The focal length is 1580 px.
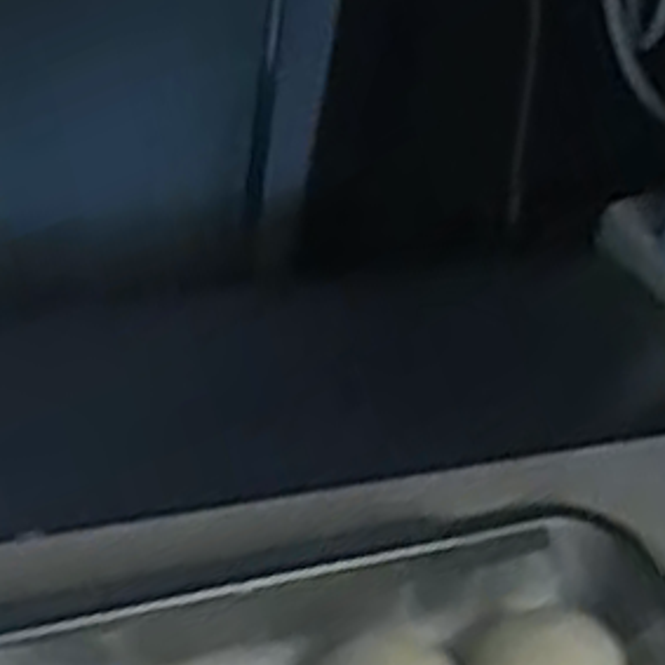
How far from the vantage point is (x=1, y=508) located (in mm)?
864

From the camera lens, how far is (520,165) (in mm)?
1298

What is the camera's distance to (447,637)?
2.386 feet

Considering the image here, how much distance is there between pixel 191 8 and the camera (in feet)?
5.446

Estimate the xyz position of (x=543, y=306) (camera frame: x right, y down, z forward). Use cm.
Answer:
(14.4, -1.8, 109.8)

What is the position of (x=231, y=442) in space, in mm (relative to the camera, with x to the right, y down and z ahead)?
(-60, 65, 931)

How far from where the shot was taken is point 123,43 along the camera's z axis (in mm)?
1630

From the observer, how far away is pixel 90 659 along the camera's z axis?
2.138 feet

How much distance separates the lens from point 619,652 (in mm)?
695

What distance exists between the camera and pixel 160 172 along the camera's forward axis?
189.8 centimetres

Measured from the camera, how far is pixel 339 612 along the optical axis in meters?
0.700

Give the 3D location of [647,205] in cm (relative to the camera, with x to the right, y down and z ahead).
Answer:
(21.8, -8.8, 112.0)
